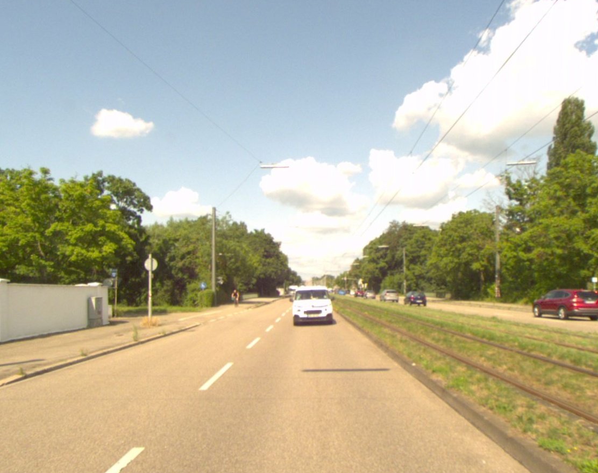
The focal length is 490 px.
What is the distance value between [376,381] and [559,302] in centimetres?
2086

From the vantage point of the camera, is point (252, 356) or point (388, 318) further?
point (388, 318)

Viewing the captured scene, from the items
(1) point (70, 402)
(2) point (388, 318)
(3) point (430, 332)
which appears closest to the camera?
(1) point (70, 402)

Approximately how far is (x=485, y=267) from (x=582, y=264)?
76.2 feet

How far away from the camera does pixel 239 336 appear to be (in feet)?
60.6

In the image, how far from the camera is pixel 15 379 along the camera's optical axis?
31.0 ft

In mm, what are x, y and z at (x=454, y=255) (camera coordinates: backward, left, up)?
(-59711, -19141, -2539)

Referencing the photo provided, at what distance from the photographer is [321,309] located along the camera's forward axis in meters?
22.0

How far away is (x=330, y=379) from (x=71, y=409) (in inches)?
169

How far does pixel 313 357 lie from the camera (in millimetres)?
11957

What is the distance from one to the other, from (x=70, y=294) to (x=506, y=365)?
58.2 ft

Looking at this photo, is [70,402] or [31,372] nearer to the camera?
[70,402]

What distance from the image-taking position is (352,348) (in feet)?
42.3

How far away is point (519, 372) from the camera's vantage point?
7.89m

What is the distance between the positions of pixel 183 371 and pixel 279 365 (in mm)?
2114

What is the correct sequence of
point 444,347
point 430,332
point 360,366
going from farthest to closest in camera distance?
point 430,332 → point 444,347 → point 360,366

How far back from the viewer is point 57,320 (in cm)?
1915

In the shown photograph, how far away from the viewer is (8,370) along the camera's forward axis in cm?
1075

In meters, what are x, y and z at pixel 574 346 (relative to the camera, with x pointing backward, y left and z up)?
(-11.19, -6.48, -2.61)

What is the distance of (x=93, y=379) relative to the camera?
9758 millimetres

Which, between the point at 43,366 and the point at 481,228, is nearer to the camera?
the point at 43,366

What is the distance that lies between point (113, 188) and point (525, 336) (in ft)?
151

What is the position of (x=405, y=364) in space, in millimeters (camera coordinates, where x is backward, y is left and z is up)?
(-9113, -2049, -2453)
